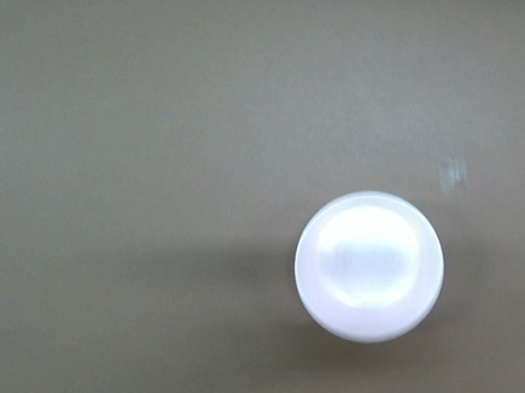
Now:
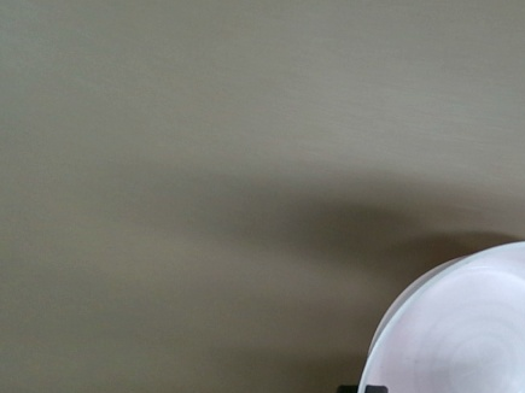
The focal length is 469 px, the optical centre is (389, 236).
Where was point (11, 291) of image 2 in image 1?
[234, 238]
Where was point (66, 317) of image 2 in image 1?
[265, 246]
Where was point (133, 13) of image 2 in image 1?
[281, 84]
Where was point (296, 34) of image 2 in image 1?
[361, 79]
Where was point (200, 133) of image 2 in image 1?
[322, 135]
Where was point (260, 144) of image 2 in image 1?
[352, 134]
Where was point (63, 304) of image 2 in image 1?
[262, 239]
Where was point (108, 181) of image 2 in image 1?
[278, 169]
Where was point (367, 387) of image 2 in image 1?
on the gripper
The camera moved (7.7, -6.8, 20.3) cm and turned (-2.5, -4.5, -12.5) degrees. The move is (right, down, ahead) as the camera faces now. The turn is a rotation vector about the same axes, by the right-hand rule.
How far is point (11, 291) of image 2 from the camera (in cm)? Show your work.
In image 1: (234, 238)
Lens distortion: too large to triangulate
Depth by eye: about 21.7 cm
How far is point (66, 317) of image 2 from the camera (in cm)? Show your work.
In image 1: (265, 246)
Lens distortion: small
Without the rotation = (265, 246) rotated by (2.5, 4.5, 12.5) degrees = (306, 203)
Disparity in x = 306 - 66 = 240 px
Pixels from centre = 306 - 389 = -83 px
Depth = (focal length * move right - pixels from centre * move ahead) / disparity = (469 * 7.7 - (-83) * 20.3) / 240 = (3611.3 - (-1684.9)) / 240 = 5296.2 / 240 = 22.1 cm
